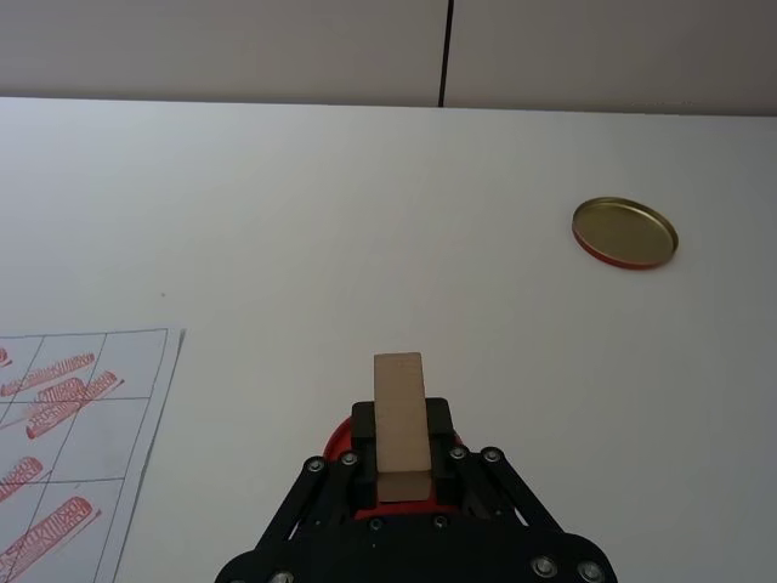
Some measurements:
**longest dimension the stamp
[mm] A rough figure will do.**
50 millimeters

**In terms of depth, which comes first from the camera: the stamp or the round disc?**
the stamp

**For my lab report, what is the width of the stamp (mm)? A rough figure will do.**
18 millimeters

